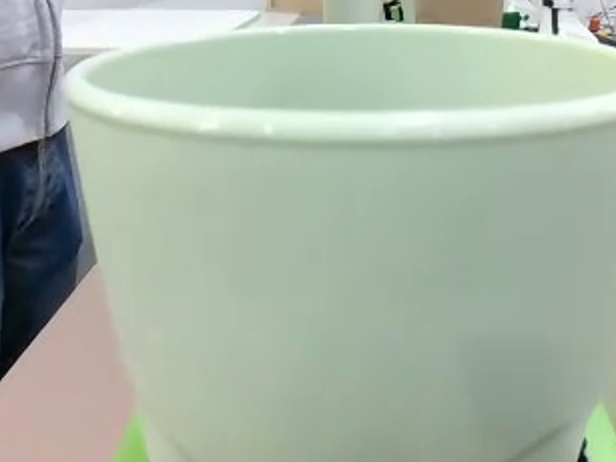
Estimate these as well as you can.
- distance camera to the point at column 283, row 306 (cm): 6.6
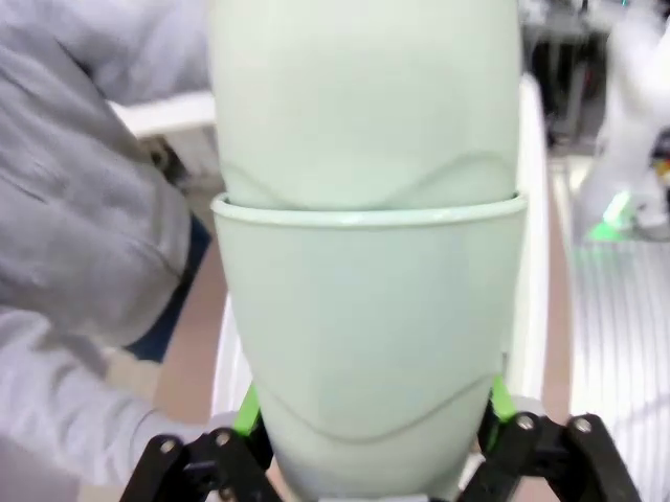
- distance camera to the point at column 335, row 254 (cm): 6.8
